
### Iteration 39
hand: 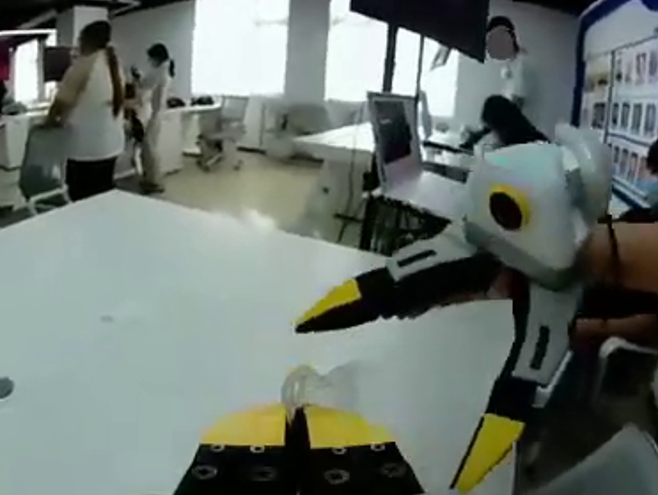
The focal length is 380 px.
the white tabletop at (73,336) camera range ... 0.45 meters
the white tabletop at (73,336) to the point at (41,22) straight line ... 7.17 meters
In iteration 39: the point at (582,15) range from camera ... 2.97 meters
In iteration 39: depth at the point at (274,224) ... 3.06 meters

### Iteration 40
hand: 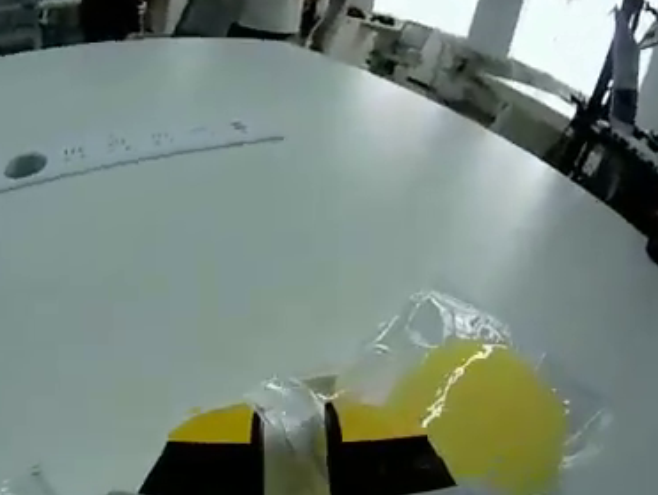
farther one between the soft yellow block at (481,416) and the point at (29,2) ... The point at (29,2)
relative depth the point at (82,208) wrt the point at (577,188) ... -0.30 meters
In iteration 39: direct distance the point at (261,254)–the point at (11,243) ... 0.63 meters
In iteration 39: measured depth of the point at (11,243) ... 0.66 meters

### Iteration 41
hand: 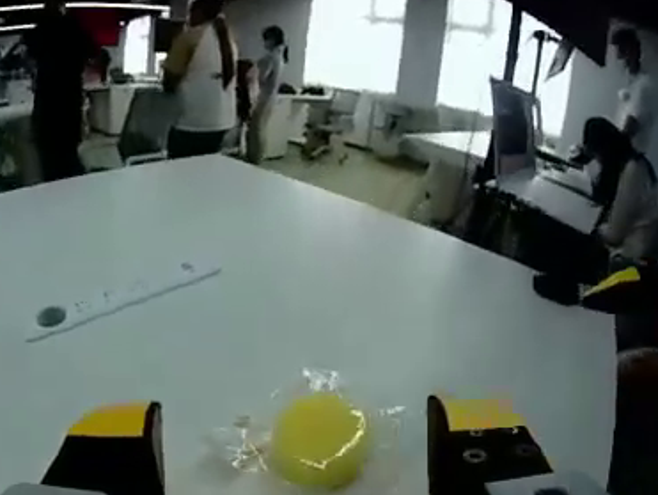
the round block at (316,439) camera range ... 0.26 meters
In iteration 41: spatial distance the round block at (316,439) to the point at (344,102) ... 4.82 meters
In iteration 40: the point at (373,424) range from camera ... 0.09 meters
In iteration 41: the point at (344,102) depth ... 4.63 meters
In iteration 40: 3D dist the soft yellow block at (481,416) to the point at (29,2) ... 3.05 meters
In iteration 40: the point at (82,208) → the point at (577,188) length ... 0.65 meters
